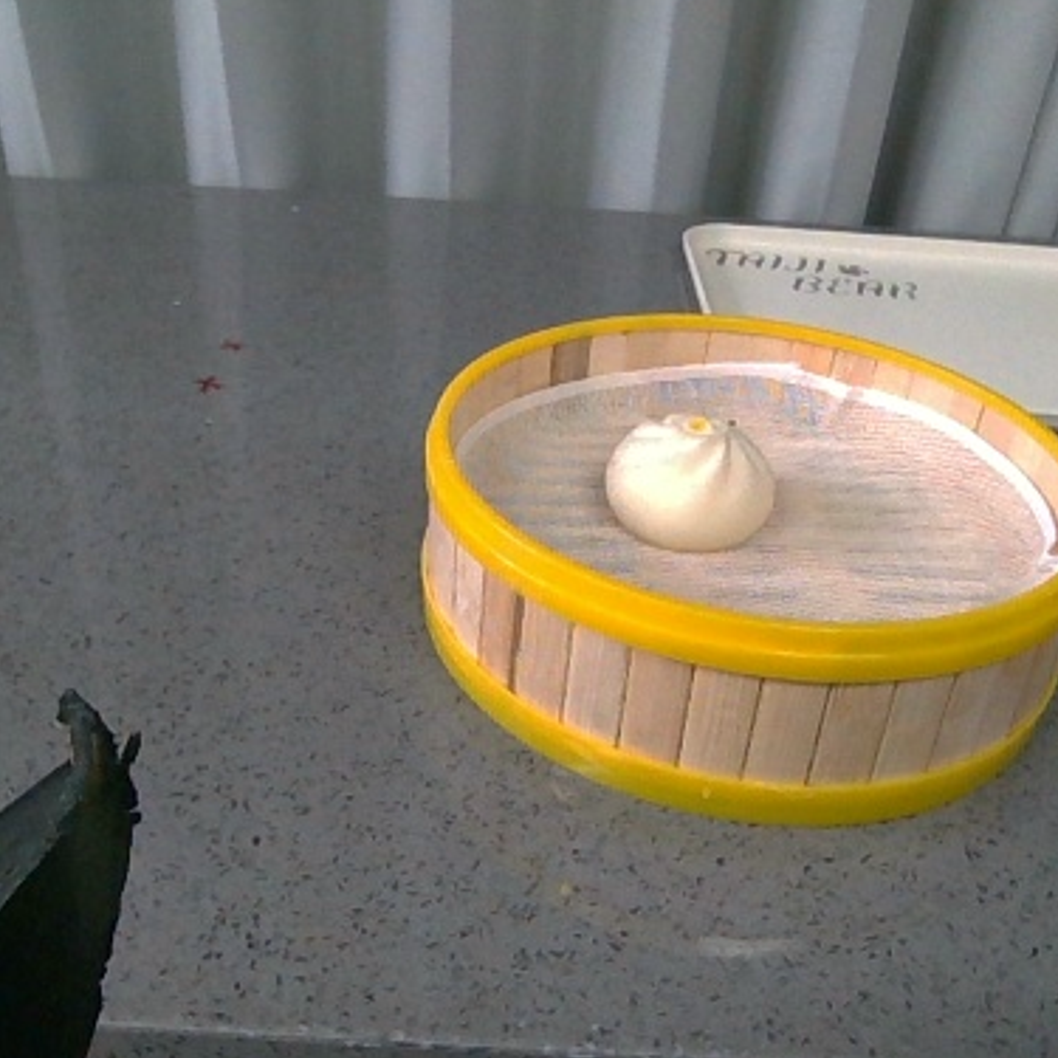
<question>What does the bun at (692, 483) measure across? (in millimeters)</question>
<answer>approximately 57 mm</answer>
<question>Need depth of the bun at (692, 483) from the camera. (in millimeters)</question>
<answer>approximately 368 mm</answer>
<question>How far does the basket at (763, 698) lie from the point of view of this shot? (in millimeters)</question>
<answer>approximately 294 mm</answer>
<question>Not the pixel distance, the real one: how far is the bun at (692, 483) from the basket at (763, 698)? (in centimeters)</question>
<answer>approximately 9.6 cm</answer>
